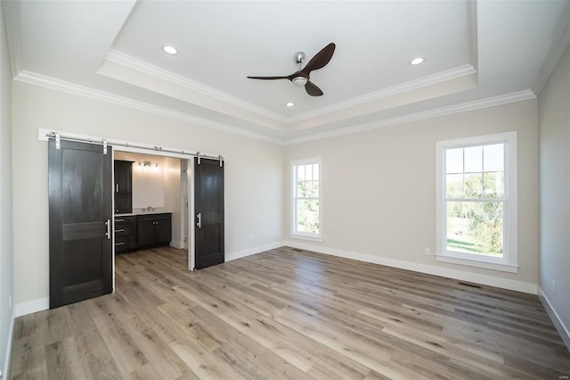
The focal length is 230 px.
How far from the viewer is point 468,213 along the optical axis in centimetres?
384

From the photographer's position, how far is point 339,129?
5207 mm

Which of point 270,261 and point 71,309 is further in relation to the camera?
point 270,261

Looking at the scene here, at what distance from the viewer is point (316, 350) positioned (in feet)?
6.98

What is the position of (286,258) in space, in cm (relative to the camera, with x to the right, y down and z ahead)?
(3, 151, 512)

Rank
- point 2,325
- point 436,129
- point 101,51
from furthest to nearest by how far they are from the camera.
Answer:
point 436,129, point 101,51, point 2,325

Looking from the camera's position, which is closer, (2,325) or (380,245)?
(2,325)

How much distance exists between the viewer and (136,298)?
10.4ft

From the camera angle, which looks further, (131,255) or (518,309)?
(131,255)

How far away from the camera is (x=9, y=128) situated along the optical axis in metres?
2.42

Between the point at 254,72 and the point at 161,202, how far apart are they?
194 inches

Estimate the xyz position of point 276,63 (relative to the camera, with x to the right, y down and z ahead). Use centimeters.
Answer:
(-11, -168, 308)

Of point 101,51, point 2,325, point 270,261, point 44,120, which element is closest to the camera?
point 2,325

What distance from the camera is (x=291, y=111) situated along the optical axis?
4.83m

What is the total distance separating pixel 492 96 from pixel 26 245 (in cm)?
662

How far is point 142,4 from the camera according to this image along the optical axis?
212cm

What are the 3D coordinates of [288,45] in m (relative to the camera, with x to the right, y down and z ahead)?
(0.04, -1.69, 2.72)

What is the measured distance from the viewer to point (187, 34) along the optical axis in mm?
2537

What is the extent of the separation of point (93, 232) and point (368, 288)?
4.00m

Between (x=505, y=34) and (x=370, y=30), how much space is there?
120 centimetres

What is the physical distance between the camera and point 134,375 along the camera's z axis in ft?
6.02

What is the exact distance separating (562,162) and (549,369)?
6.33ft

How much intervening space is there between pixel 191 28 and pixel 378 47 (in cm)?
212
